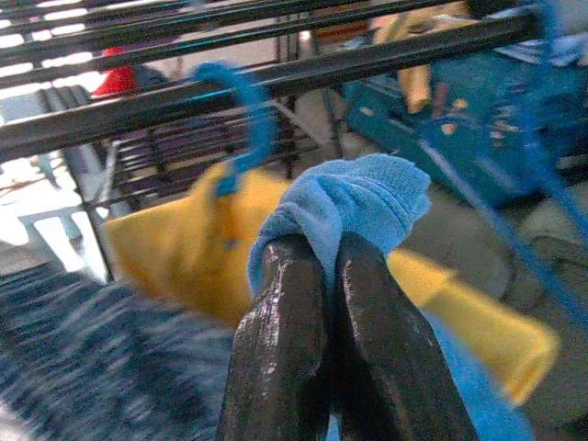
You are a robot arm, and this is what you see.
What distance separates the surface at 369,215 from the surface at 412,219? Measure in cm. 1.4 centimetres.
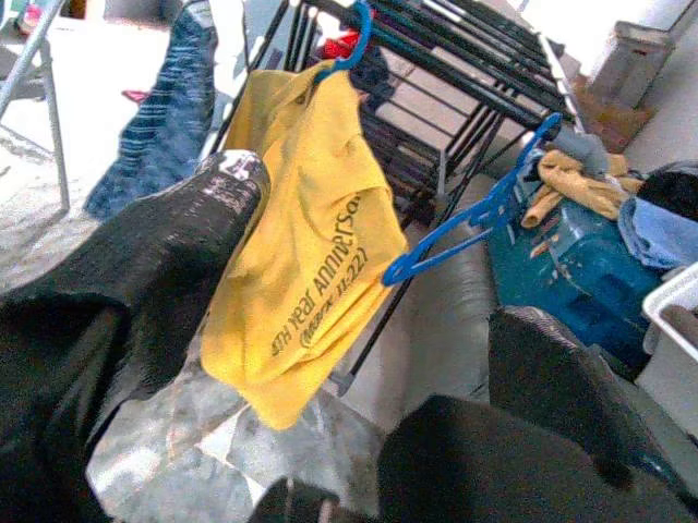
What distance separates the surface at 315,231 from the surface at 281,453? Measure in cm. 69.8 centimetres.
